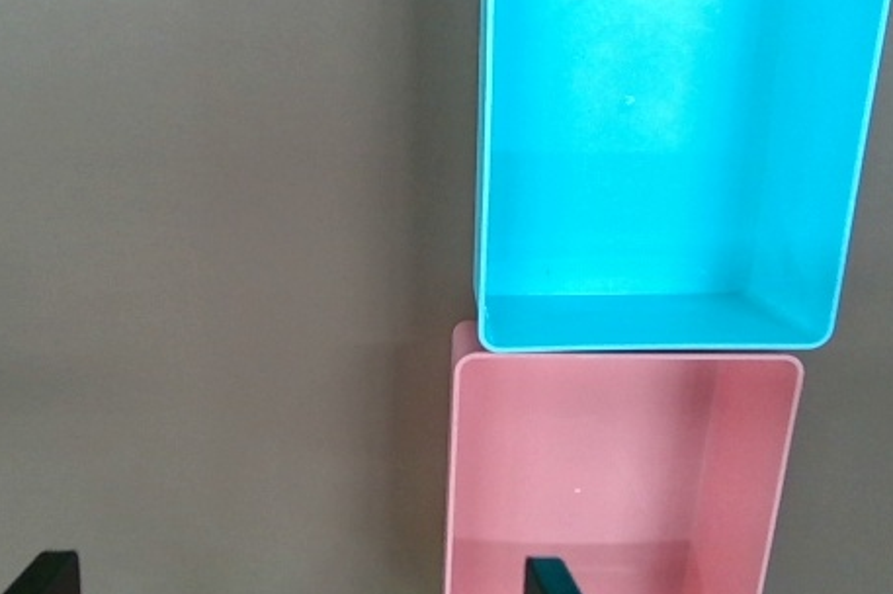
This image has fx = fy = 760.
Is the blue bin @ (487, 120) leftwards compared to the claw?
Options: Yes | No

No

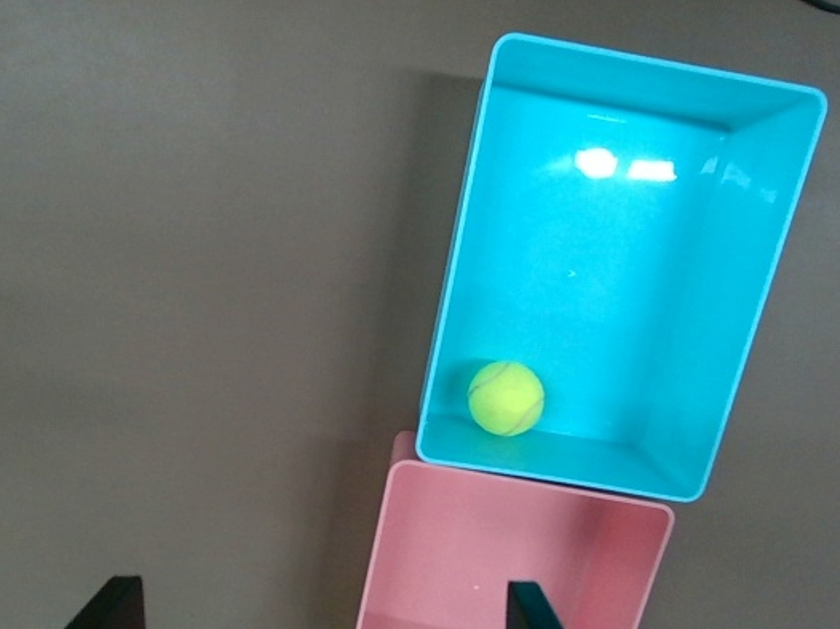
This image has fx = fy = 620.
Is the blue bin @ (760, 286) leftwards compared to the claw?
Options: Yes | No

No

